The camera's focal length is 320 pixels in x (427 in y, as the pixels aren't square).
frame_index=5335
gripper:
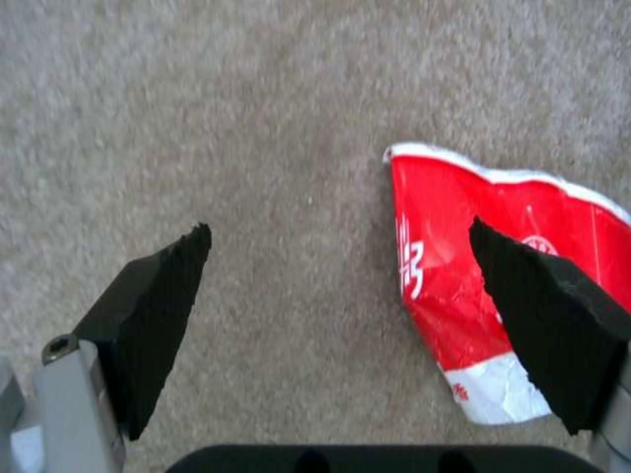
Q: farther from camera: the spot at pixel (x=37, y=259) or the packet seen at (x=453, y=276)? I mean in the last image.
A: the packet seen at (x=453, y=276)
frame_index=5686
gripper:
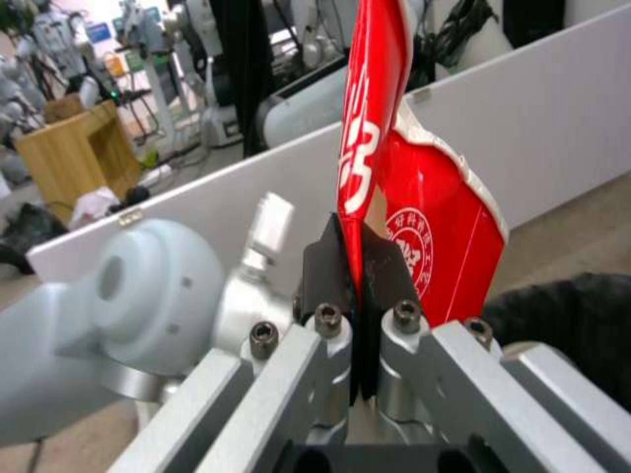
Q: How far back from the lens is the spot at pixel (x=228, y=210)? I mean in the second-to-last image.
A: approximately 14.8 centimeters
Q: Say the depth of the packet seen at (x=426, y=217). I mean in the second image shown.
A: approximately 15.3 centimeters
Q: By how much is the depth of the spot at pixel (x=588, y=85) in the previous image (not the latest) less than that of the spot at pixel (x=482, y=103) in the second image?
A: 63.2 centimeters
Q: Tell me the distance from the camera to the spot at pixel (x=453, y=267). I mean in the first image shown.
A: approximately 16.2 centimeters
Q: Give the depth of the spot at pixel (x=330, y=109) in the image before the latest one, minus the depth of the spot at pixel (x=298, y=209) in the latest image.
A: -60.6 centimeters
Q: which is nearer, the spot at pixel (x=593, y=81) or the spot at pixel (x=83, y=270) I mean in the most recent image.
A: the spot at pixel (x=83, y=270)
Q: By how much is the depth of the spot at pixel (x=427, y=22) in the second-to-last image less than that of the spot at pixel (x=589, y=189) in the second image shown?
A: 84.4 centimeters
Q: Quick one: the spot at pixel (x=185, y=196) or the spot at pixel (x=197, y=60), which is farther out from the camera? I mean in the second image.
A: the spot at pixel (x=197, y=60)
